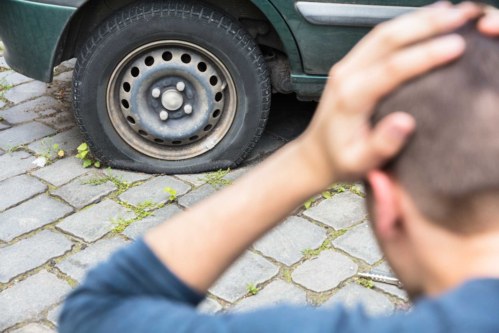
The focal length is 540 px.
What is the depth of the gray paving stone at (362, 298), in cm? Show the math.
Endpoints: (330, 297), (394, 308)
Physical size: about 29.9 cm
Size in pixels = sqrt((394 - 330)^2 + (308 - 297)^2) = 65 px
Distance = focal length * physical size / size in pixels = 540 * 29.9 / 65 = 248.4 cm
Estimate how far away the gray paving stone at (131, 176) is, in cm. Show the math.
Endpoints: (110, 171), (151, 177)
Physical size: about 26.5 cm
Size in pixels = sqrt((151 - 110)^2 + (177 - 171)^2) = 41 px
Distance = focal length * physical size / size in pixels = 540 * 26.5 / 41 = 349.0 cm
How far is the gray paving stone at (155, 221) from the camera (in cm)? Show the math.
Endpoints: (125, 235), (178, 207)
Physical size: about 33.6 cm
Size in pixels = sqrt((178 - 125)^2 + (235 - 207)^2) = 60 px
Distance = focal length * physical size / size in pixels = 540 * 33.6 / 60 = 302.4 cm
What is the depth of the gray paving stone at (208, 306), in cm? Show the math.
Endpoints: (197, 307), (222, 307)
Physical size: about 11.3 cm
Size in pixels = 222 - 197 = 25 px
Distance = focal length * physical size / size in pixels = 540 * 11.3 / 25 = 244.1 cm
